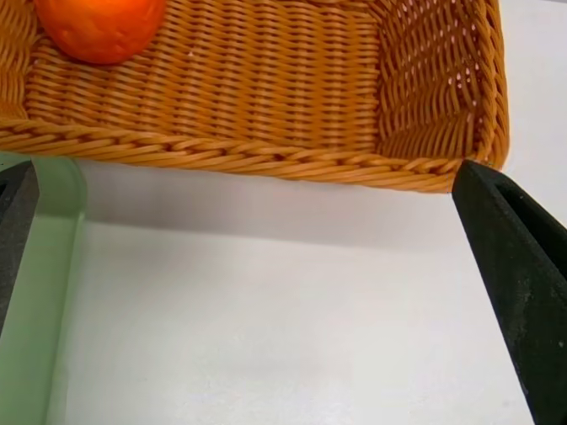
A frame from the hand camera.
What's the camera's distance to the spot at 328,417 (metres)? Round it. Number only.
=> 0.32
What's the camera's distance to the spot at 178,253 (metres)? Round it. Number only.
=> 0.32
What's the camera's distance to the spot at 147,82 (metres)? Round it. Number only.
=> 0.33
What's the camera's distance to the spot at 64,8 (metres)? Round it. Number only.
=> 0.27
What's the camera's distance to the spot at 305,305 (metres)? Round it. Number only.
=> 0.33
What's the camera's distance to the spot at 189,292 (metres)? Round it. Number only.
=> 0.32
